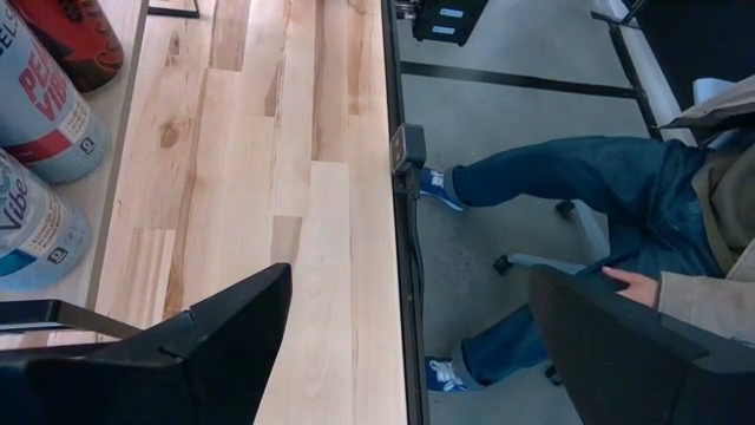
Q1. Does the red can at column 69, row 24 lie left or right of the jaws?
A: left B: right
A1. A

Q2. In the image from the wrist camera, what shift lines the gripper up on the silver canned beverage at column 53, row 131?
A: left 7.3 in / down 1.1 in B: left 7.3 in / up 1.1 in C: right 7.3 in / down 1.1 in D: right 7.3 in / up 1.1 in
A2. B

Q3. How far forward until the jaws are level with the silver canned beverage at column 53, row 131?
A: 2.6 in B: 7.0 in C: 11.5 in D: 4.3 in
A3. D

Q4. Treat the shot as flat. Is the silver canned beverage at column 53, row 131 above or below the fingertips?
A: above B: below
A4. A

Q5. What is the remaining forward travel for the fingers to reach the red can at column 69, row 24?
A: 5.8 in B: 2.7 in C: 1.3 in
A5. A

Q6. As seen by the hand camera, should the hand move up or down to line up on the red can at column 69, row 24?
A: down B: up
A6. B

